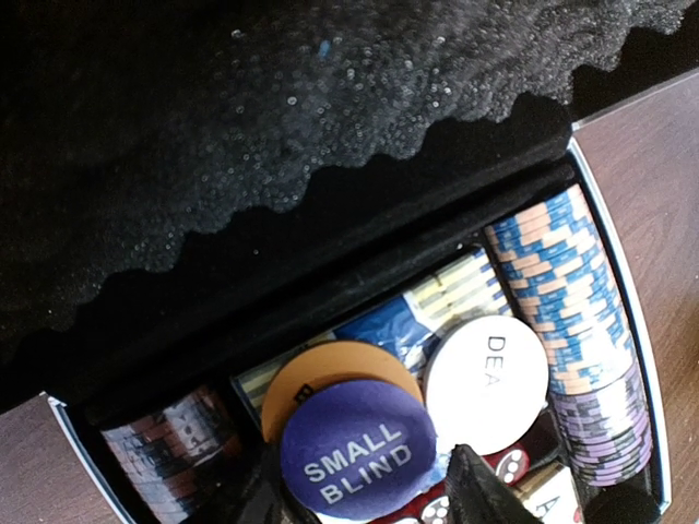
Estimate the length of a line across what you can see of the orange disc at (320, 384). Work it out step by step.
Physical size ~ 4.2 cm
Opposite edges: (262, 400), (402, 364)
Apparent size = sqrt((402 - 262)**2 + (400 - 364)**2) = 145 px
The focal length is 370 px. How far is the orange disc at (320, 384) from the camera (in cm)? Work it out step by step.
Distance = focal length * physical size / apparent size = 370 * 4.2 / 145 = 10.7 cm
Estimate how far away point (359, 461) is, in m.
0.094
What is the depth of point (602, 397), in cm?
10.5
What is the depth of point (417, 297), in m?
0.110
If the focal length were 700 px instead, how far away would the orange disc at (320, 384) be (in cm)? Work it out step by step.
Distance = focal length * physical size / apparent size = 700 * 4.2 / 145 = 20.3 cm
